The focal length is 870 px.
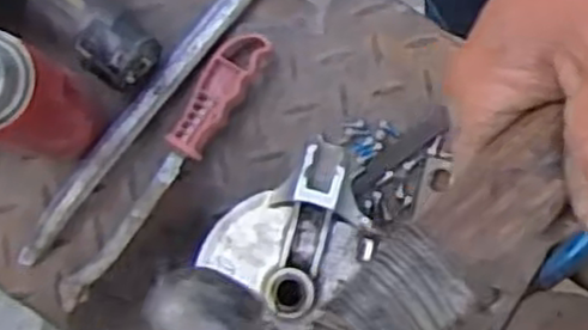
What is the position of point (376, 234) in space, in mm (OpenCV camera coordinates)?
(53, 44, 553)

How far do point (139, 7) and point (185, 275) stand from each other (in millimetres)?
423

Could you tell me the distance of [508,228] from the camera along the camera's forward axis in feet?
0.906

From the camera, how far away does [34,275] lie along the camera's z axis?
62.7cm

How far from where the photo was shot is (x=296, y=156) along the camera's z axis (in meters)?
0.620

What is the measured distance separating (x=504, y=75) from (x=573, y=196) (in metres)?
0.046

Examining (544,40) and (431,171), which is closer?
(544,40)

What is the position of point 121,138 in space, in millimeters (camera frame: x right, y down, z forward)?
(-119, -20, 623)

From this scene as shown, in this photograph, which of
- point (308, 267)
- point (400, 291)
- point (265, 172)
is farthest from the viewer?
point (265, 172)

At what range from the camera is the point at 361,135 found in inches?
24.23

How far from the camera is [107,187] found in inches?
24.78

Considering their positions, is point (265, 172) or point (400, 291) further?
point (265, 172)

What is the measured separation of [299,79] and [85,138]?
15.5 centimetres

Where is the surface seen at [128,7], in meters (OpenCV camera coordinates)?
(-0.116, -0.112, 0.619)

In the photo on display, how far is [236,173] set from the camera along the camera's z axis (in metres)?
0.627

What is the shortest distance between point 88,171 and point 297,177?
0.526 feet

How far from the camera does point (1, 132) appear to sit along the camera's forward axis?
1.608ft

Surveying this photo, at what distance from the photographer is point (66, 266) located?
2.046 feet

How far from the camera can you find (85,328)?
0.604 m

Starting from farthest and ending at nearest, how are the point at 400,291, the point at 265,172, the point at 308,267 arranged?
the point at 265,172 → the point at 308,267 → the point at 400,291

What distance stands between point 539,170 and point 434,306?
5.8 centimetres

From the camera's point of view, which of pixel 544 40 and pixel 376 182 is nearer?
pixel 544 40

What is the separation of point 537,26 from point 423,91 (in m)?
0.342
